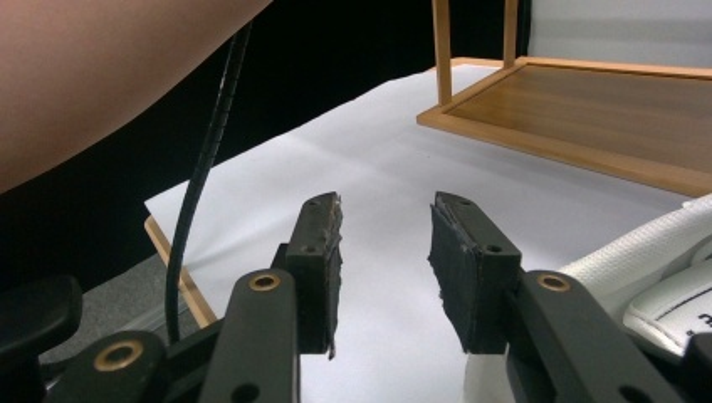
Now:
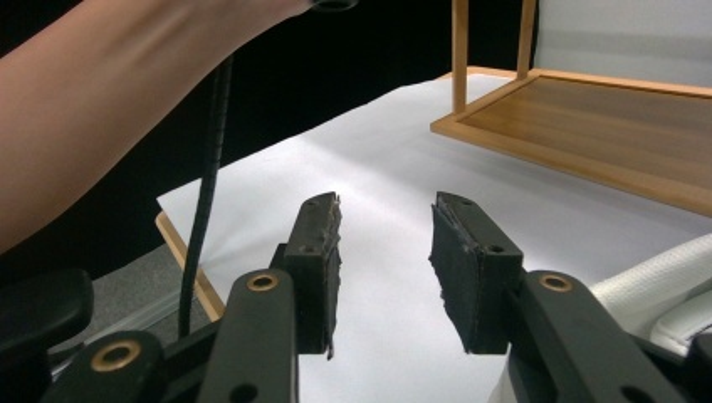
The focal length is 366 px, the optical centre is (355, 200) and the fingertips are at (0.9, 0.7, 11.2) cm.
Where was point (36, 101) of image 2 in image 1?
out of view
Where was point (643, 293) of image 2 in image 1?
[610, 274]
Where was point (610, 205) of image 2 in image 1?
[595, 190]
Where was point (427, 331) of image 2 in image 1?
[426, 331]
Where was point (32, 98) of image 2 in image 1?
out of view
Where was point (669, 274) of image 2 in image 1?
[634, 254]
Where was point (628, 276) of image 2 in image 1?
[594, 257]
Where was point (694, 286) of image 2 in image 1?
[665, 264]
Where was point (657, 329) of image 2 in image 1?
[629, 311]
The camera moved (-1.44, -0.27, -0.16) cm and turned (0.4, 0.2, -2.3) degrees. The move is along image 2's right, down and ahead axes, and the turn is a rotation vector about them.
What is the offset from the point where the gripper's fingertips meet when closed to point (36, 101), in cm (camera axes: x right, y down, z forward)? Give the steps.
Match in image 1: out of view, so can't triangulate
Depth by eye ≈ 18.5 cm
Right of the camera ≈ -16.3 cm
Down from the camera ≈ -5.1 cm
Offset = (right, down, depth) - fingertips = (-16.3, -5.1, 18.5) - (0.9, 0.7, 11.2) = (-17.2, -5.8, 7.3) cm
Would closing now pinch that exact spot? no
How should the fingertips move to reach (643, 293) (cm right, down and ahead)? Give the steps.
Match in image 1: (610, 274)
Lens distortion: small
Corrected for the turn = (610, 274) rotated by (-0.4, -0.2, 2.3) degrees = (605, 287)
Parallax in x = 605 - 643 = -38 px
Pixels from centre = 605 - 355 = 250 px
Depth = (focal length · move right - pixels from centre · move ahead) / parallax = (366 · (-1.44) - 250 · (-0.16)) / (-38) = (-527.04 - (-40)) / (-38) = -487.04 / (-38) = 12.8 cm
Right of the camera = (x - centre x) · depth / focal length = (643 - 355) · 12.8 / 366 = 10.1 cm
Down from the camera = (y - centre y) · depth / focal length = (293 - 200) · 12.8 / 366 = 3.3 cm
Offset = (right, down, depth) - fingertips = (10.1, 3.3, 12.8) - (0.9, 0.7, 11.2) = (9.2, 2.6, 1.6) cm
Would closing now pinch that exact spot? no
